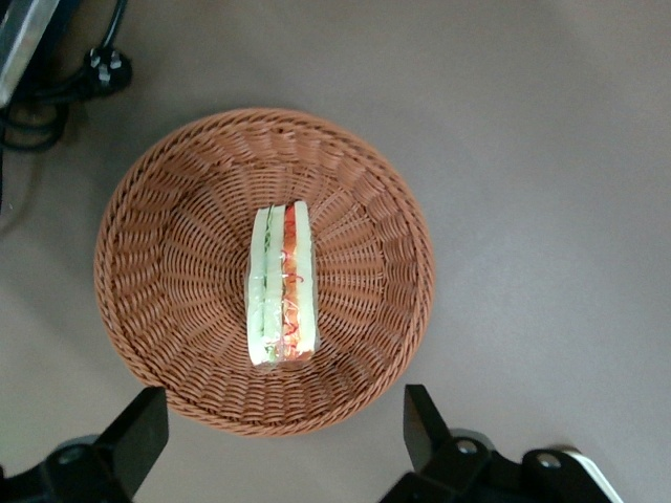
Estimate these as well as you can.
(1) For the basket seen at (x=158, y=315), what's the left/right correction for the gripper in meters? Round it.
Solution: left by 0.16
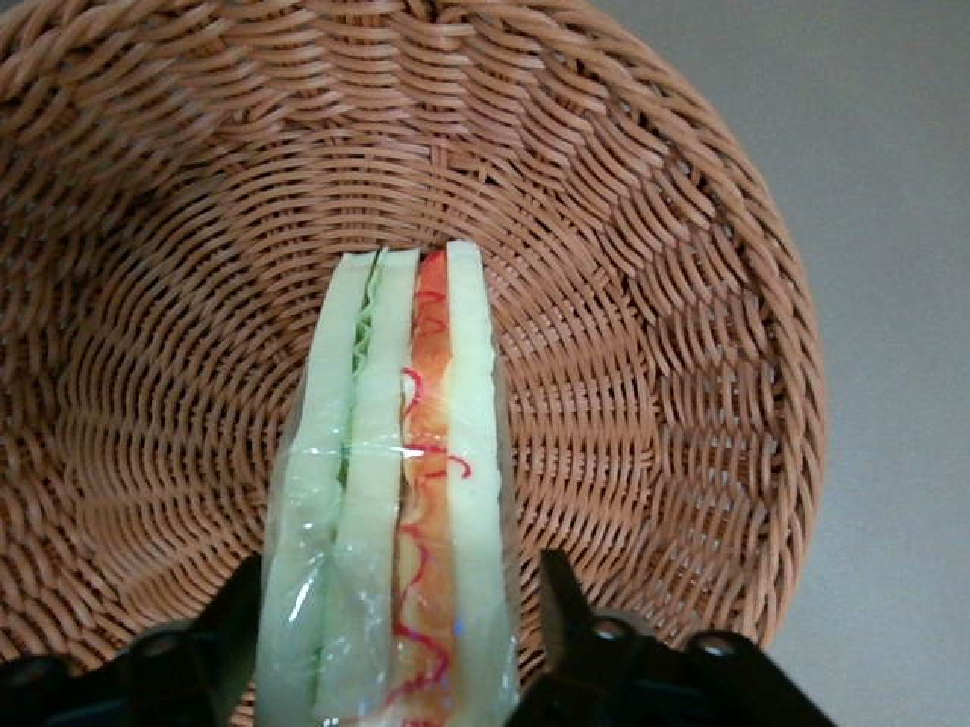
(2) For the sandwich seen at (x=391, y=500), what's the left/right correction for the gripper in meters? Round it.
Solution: left by 0.01
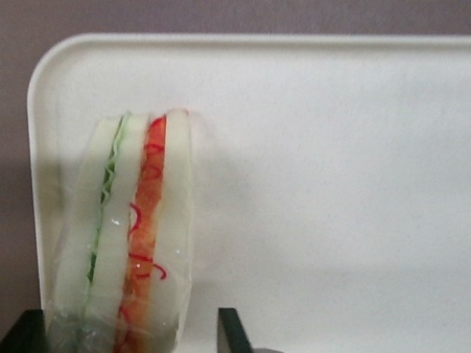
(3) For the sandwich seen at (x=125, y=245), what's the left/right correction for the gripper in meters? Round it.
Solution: left by 0.01
